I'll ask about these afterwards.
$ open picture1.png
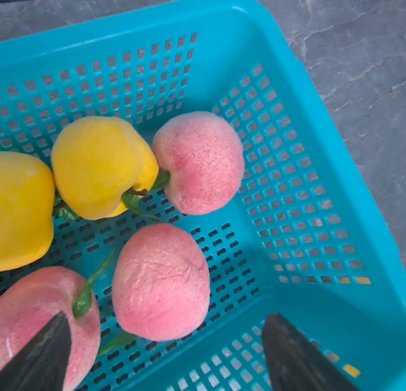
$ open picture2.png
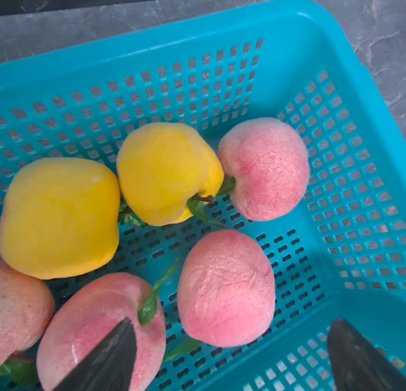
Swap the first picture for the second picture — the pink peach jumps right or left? Right
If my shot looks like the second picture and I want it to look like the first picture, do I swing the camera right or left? Right
